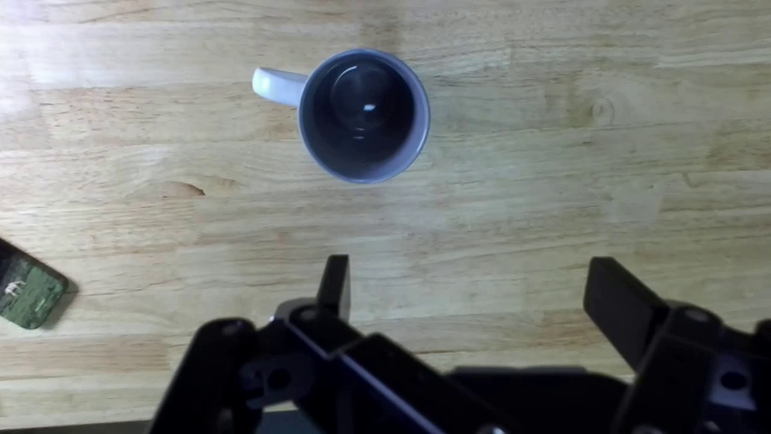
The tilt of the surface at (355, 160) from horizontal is 88 degrees.
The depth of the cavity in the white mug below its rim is 12.5 cm.
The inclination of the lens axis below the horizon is 68 degrees.
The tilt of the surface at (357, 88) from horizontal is 2 degrees.
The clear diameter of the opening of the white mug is 7.7 cm.
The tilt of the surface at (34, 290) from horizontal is 2 degrees.
